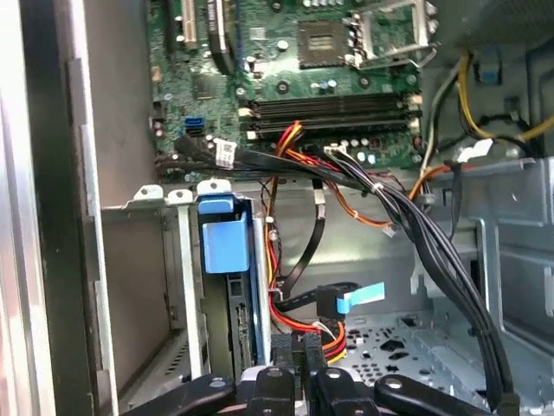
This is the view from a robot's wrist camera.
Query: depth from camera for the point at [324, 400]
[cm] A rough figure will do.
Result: around 10 centimetres
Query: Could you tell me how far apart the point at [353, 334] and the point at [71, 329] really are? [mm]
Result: around 232 millimetres
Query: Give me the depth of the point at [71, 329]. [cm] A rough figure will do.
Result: around 16 centimetres
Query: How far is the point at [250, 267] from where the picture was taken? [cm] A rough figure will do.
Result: around 19 centimetres
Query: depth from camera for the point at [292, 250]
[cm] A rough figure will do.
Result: around 33 centimetres
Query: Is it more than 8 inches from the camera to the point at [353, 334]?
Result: yes
